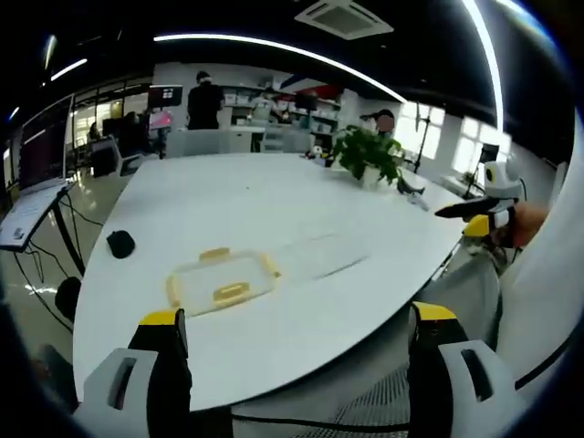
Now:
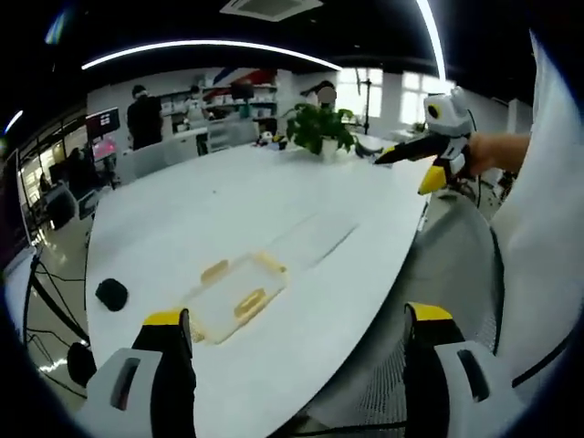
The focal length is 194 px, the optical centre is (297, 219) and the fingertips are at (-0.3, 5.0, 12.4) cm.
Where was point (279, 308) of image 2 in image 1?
[262, 307]
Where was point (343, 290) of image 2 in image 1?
[329, 312]
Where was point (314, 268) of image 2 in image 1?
[311, 282]
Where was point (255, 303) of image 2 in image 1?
[237, 294]
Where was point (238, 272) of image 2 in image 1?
[235, 263]
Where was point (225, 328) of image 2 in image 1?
[201, 305]
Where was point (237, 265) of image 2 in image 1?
[238, 257]
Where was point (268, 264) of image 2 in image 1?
[267, 265]
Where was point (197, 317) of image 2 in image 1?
[181, 288]
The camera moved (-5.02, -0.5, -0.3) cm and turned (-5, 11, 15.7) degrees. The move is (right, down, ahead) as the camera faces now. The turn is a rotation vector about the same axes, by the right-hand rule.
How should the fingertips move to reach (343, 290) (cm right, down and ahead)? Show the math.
Same point in image 1: (329, 312)
Lens distortion: small
With the camera's turn undone = (329, 312) rotated by (5, -11, -15.7) degrees = (312, 284)
Parallax in x = 312 - 343 = -31 px
Pixels from centre = 312 - 297 = 15 px
Depth = (focal length * move right - pixels from centre * move ahead) / parallax = (194 * (-5.02) - 15 * (-0.3)) / (-31) = (-973.88 - (-4.5)) / (-31) = -969.38 / (-31) = 31.3 cm
Right of the camera ≈ 8.0 cm
Down from the camera ≈ 12.3 cm
From the fingertips = (right, down, depth) - fingertips = (8.0, 12.3, 31.3) - (-0.3, 5.0, 12.4) = (8.3, 7.3, 18.9) cm
Between the fingers? no
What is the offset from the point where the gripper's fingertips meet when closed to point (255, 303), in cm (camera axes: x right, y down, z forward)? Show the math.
Same point in image 1: (237, 294)
Lens distortion: small
With the camera's turn undone = (237, 294) rotated by (5, -11, -15.7) degrees = (218, 299)
Parallax in x = 218 - 255 = -37 px
Pixels from centre = 218 - 297 = -79 px
Depth = (focal length * move right - pixels from centre * move ahead) / parallax = (194 * (-5.02) - (-79) * (-0.3)) / (-37) = (-973.88 - 23.7) / (-37) = -997.58 / (-37) = 27.0 cm
Right of the camera ≈ -6.2 cm
Down from the camera ≈ 12.7 cm
From the fingertips = (right, down, depth) - fingertips = (-6.2, 12.7, 27.0) - (-0.3, 5.0, 12.4) = (-5.9, 7.7, 14.6) cm
Between the fingers? no
